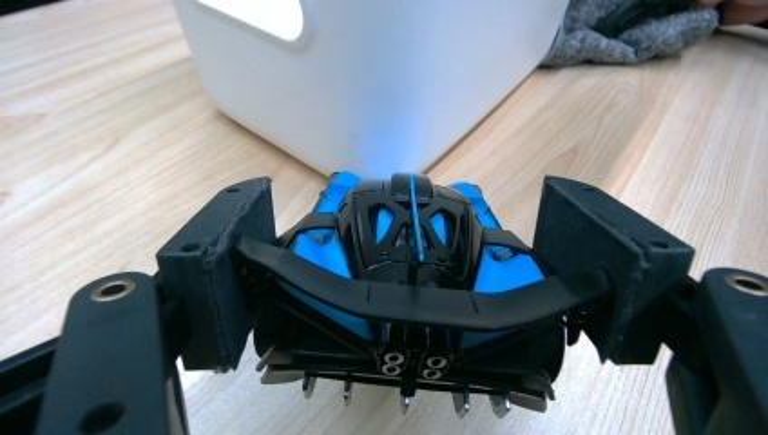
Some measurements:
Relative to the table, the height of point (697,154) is 0.00 m.
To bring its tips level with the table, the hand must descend 0.09 m.
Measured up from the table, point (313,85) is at 0.07 m.
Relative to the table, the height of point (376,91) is 0.07 m.
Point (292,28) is 0.09 m above the table.
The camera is 0.17 m above the table.
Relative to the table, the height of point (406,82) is 0.07 m.
